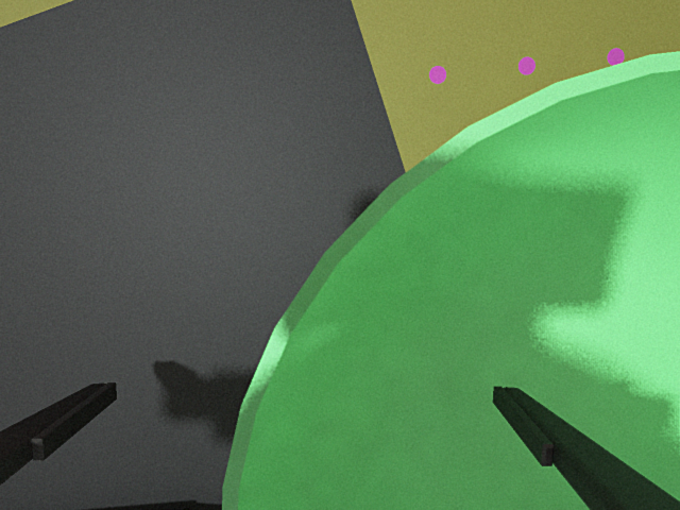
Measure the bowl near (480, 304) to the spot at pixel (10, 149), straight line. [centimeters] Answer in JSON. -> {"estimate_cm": 14.7}
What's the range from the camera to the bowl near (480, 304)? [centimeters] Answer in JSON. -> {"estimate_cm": 11.3}
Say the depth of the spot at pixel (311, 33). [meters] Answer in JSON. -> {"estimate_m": 0.108}
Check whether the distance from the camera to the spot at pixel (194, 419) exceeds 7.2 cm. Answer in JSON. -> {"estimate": true}
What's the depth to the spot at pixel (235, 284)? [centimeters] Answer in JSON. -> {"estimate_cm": 11.6}
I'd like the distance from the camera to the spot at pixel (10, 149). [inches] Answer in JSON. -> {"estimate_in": 4.4}
